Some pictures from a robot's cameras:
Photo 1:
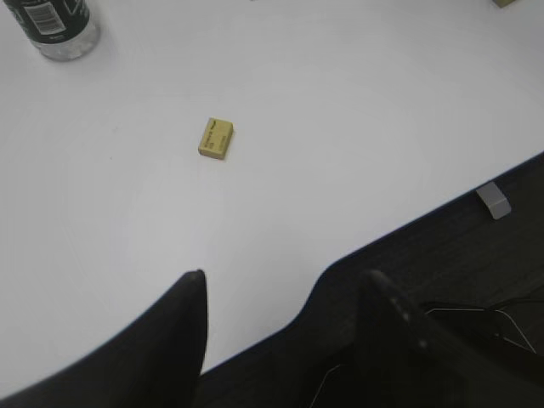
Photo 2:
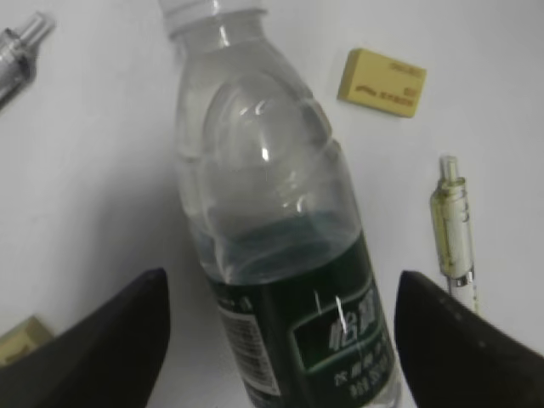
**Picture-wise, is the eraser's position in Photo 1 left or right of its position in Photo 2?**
left

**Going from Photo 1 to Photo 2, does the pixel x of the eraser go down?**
no

